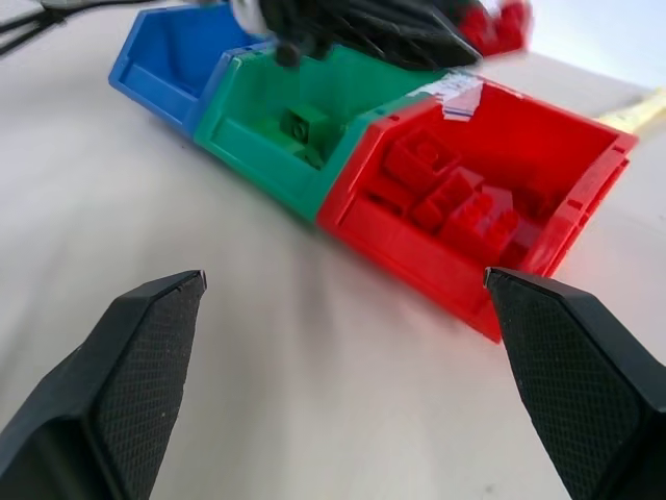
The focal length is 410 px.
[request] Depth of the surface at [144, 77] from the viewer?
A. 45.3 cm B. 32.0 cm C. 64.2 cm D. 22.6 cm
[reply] B
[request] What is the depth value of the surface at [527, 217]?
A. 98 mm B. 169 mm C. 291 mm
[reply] C
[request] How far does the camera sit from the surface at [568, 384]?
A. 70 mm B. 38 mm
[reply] A
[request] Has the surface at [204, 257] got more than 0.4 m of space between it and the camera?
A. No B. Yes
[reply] A
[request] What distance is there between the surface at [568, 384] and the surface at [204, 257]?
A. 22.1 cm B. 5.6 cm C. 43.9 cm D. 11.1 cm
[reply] A
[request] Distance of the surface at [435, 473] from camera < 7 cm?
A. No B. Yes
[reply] A
